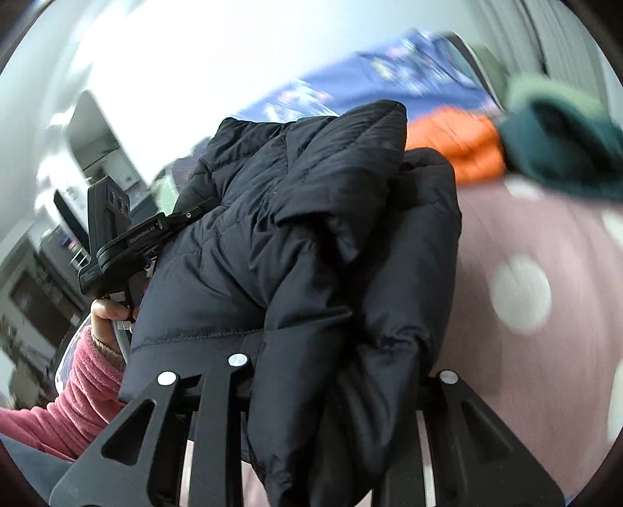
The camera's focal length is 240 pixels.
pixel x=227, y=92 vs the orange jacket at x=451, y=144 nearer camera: the orange jacket at x=451, y=144
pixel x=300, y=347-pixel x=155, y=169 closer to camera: pixel x=300, y=347
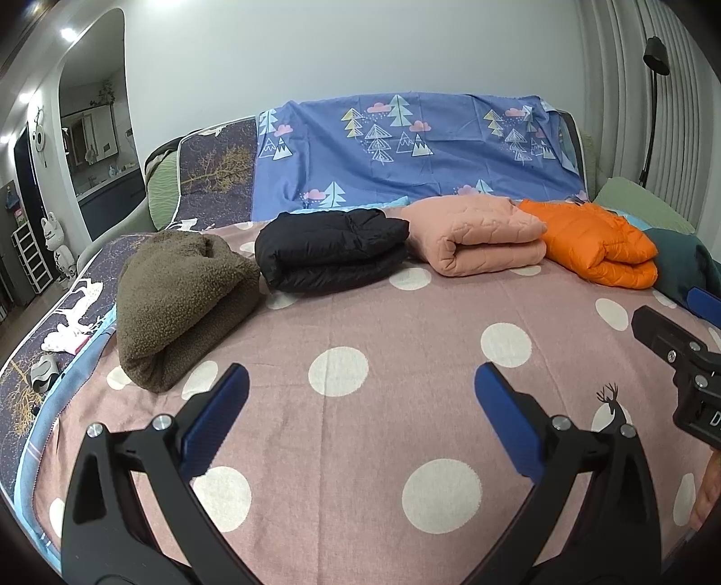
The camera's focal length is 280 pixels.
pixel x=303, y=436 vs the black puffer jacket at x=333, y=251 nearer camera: pixel x=303, y=436
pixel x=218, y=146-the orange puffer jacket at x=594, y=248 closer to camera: the orange puffer jacket at x=594, y=248
